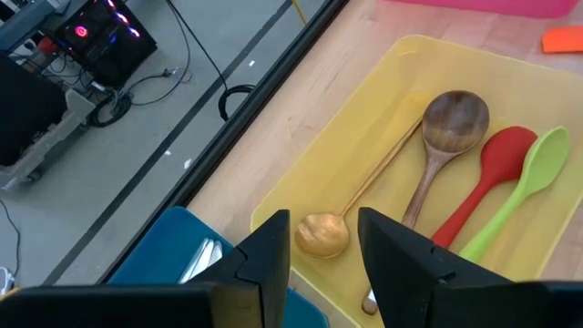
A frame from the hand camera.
Say right or left: where is the wooden spoon at (322, 233) relative to the gripper jaws in the photo?

right

Relative to the wooden spoon at (322, 233), is the red spoon at (506, 147) on the left or the right in the image?

right

If the goal is to move the gripper toward the green spoon at (547, 154), is the correct sideways direction left or right?

right

In this wrist-camera shot, is the slim brown handle at (405, 137) to the right or the left of the yellow tray at (531, 94)?

left

Down or up in the image: which way moves the gripper toward the wooden spoon at (322, 233)?

down

Moving 7.1 cm along the pointing direction, do the gripper's fingertips overshoot the red spoon at (506, 147)?

Nope.

